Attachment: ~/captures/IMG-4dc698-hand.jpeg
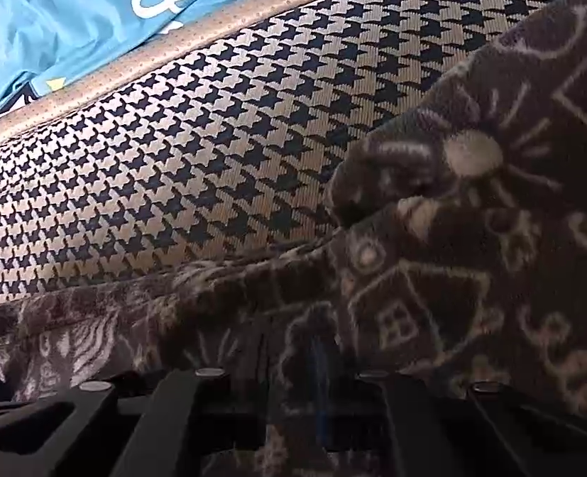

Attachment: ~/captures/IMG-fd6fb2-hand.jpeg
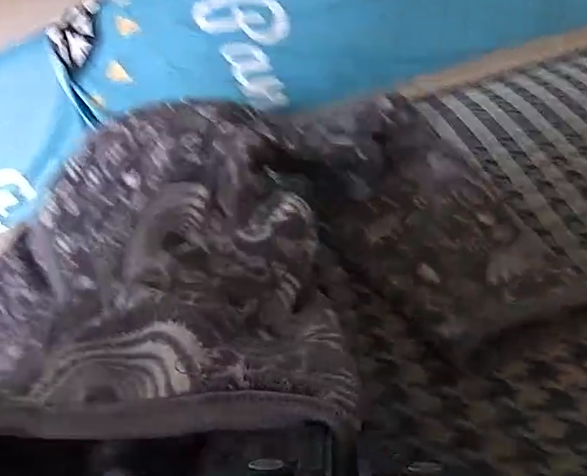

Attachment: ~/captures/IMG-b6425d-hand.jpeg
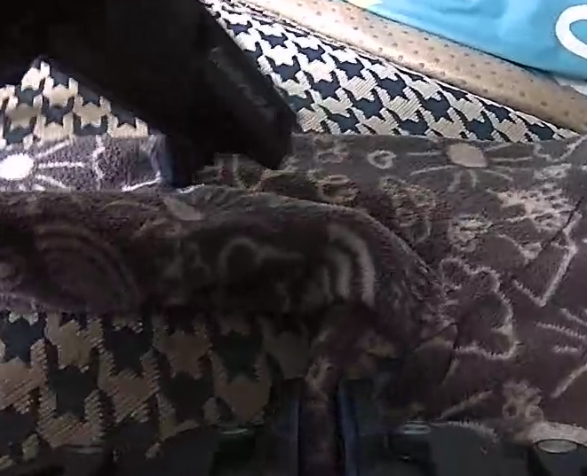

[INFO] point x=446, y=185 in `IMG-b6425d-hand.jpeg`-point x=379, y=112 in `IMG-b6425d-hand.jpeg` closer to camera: Point x=446, y=185 in `IMG-b6425d-hand.jpeg`.
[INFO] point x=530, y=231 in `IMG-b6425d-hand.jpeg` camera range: 0.206 m.
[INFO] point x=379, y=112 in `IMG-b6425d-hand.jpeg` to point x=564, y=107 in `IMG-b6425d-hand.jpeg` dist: 0.105 m.
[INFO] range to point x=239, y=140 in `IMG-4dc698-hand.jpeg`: 0.303 m.
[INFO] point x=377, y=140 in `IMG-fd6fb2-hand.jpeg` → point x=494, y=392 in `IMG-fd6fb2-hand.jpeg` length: 0.227 m.
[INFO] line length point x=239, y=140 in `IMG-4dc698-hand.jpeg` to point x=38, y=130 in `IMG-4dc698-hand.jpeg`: 0.298 m.
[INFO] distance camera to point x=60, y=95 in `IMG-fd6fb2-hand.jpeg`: 0.588 m.
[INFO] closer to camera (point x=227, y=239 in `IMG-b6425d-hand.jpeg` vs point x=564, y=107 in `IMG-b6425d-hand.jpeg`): Point x=227, y=239 in `IMG-b6425d-hand.jpeg`.
